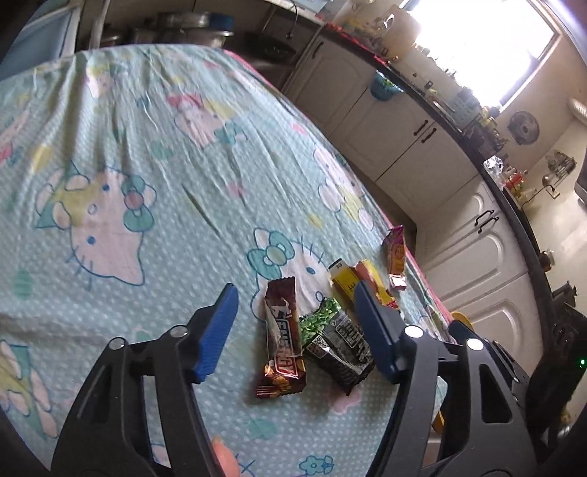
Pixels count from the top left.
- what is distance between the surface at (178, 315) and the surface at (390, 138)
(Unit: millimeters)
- About 1371 mm apart.
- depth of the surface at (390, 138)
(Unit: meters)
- Maybe 1.167 m.
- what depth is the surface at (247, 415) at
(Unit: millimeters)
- About 104 mm.
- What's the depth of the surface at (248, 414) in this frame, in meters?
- Maybe 0.106 m.
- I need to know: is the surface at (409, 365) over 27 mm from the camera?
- Yes.
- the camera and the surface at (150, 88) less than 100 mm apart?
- No.
